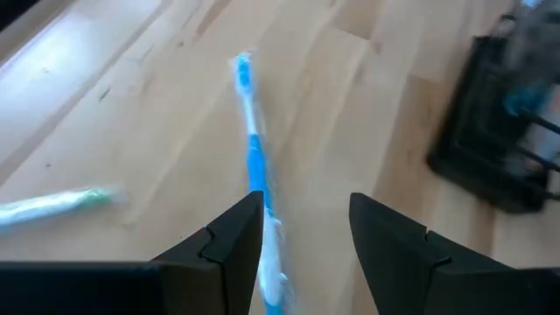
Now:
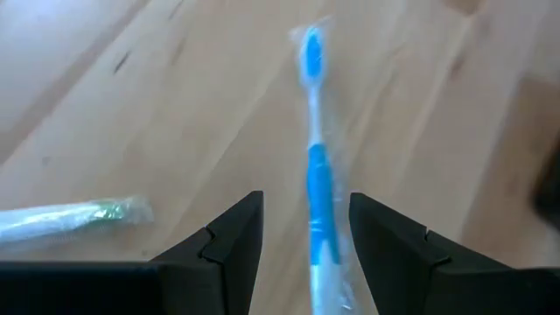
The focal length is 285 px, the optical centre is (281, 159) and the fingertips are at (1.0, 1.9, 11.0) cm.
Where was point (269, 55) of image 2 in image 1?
[213, 78]
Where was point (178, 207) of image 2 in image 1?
[147, 191]
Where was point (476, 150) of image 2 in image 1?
[379, 129]
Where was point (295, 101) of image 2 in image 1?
[235, 107]
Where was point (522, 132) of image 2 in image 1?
[414, 114]
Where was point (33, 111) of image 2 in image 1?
[38, 134]
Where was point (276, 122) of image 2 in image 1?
[222, 125]
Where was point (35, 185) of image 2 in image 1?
[36, 183]
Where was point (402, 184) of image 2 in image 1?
[324, 157]
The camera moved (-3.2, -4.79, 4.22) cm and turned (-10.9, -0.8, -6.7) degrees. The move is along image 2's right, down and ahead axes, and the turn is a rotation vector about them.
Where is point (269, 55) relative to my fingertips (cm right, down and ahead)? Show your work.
In image 1: (213, 78)
Lens distortion: small
With the camera's turn undone = (213, 78) rotated by (10.9, 0.8, 6.7) degrees = (226, 8)
Parallax in y = 8 − 55 = -47 px
Pixels from centre = 8 − 159 = -151 px
Depth = (focal length × move down − pixels from centre × move ahead) ÷ parallax = (285 × (-4.79) − (-151) × 4.22) ÷ (-47) = (-1365.15 − (-637.22)) ÷ (-47) = -727.93 ÷ (-47) = 15.5 cm
Right of the camera = (x − centre x) × depth ÷ focal length = (269 − 281) × 15.5 ÷ 285 = -0.7 cm
Down from the camera = (y − centre y) × depth ÷ focal length = (55 − 159) × 15.5 ÷ 285 = -5.7 cm
Offset = (right, down, depth) − fingertips = (-0.7, -5.7, 15.5) − (1.0, 1.9, 11.0) = (-1.7, -7.6, 4.5) cm
If I closed now, would that point be between the fingertips? no
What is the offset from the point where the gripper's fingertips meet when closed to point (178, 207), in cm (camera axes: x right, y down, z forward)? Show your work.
In image 1: (147, 191)
Lens distortion: small
With the camera's turn undone = (147, 191) rotated by (10.9, 0.8, 6.7) degrees = (152, 121)
Parallax in y = 121 − 207 = -86 px
Pixels from centre = 121 − 159 = -38 px
Depth = (focal length × move down − pixels from centre × move ahead) ÷ parallax = (285 × (-4.79) − (-38) × 4.22) ÷ (-86) = (-1365.15 − (-160.36)) ÷ (-86) = -1204.79 ÷ (-86) = 14.0 cm
Right of the camera = (x − centre x) × depth ÷ focal length = (178 − 281) × 14.0 ÷ 285 = -5.1 cm
Down from the camera = (y − centre y) × depth ÷ focal length = (207 − 159) × 14.0 ÷ 285 = 2.4 cm
Offset = (right, down, depth) − fingertips = (-5.1, 2.4, 14.0) − (1.0, 1.9, 11.0) = (-6.1, 0.5, 3.0) cm
If I closed now, would that point be between the fingertips? no
